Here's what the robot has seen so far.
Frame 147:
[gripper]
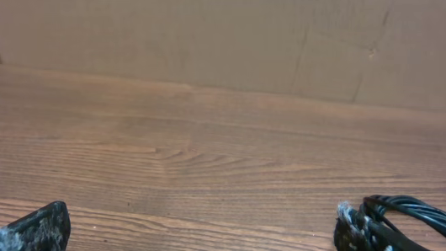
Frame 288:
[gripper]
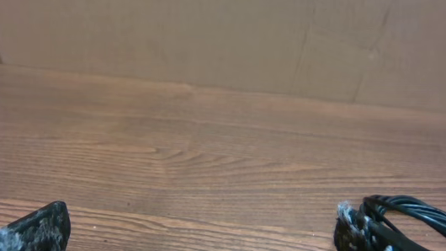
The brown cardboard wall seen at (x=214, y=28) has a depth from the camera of 55 cm.
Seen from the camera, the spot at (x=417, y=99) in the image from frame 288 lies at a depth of 63 cm.
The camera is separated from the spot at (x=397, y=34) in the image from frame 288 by 56 cm.
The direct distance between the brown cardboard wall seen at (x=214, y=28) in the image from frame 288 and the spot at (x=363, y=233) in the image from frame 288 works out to 52 cm.
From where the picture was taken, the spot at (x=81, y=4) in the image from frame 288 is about 52 cm away.
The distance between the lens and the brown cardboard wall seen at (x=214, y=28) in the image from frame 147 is 55 cm.
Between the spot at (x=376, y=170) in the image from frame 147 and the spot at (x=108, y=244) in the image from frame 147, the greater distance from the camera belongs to the spot at (x=376, y=170) in the image from frame 147.
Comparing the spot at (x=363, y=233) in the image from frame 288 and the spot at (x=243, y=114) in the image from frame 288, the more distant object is the spot at (x=243, y=114) in the image from frame 288.
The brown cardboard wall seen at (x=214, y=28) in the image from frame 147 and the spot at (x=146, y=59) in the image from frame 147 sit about 16 cm from each other.
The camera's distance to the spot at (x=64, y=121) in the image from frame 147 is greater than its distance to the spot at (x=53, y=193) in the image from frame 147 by 13 cm.
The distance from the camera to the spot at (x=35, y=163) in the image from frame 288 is 34 cm.
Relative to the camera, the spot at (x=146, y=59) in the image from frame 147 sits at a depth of 58 cm.
